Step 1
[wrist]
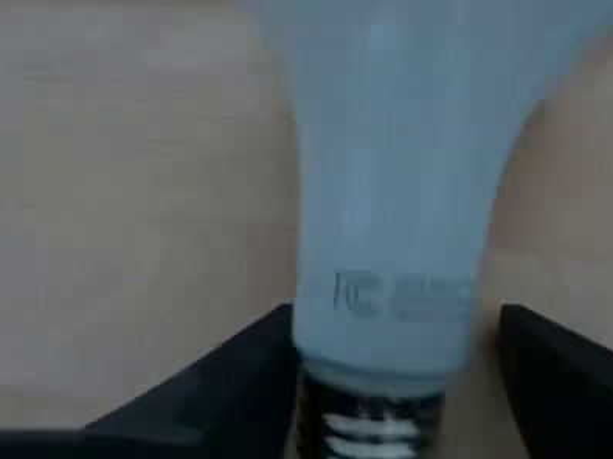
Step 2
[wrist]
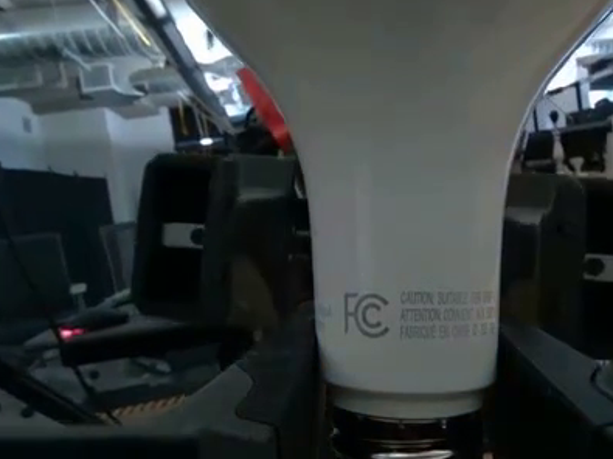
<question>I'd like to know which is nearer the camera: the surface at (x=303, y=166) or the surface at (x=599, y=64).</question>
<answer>The surface at (x=303, y=166)</answer>
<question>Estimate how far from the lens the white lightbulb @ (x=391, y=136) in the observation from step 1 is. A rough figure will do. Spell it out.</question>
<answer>Eight centimetres</answer>
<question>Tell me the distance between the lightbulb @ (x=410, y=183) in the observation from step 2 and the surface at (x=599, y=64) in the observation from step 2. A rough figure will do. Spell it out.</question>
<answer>Five hundred seventy-nine centimetres</answer>
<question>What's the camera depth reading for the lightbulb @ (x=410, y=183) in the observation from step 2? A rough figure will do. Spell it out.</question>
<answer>Eight centimetres</answer>
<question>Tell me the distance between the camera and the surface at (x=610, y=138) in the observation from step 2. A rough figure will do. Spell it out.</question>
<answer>Two hundred twenty-two centimetres</answer>
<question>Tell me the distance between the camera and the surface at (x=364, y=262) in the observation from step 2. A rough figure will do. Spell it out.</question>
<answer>Eight centimetres</answer>
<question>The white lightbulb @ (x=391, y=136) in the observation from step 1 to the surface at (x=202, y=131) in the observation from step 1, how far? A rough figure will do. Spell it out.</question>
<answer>Eight centimetres</answer>
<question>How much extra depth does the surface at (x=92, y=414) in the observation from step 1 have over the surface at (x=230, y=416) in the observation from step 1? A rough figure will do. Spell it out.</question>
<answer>Six centimetres</answer>
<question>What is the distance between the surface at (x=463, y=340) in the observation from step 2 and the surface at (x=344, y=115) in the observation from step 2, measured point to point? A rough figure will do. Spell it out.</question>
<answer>Four centimetres</answer>
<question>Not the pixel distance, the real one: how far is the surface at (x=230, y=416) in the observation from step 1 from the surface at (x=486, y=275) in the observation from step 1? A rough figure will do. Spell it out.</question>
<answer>Eight centimetres</answer>
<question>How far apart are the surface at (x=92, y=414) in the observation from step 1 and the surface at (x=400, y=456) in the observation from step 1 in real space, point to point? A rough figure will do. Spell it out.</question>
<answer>Eight centimetres</answer>
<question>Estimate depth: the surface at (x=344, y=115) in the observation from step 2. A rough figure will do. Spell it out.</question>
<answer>Eight centimetres</answer>
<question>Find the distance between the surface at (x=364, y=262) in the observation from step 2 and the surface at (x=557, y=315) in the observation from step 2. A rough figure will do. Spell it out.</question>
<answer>Twelve centimetres</answer>
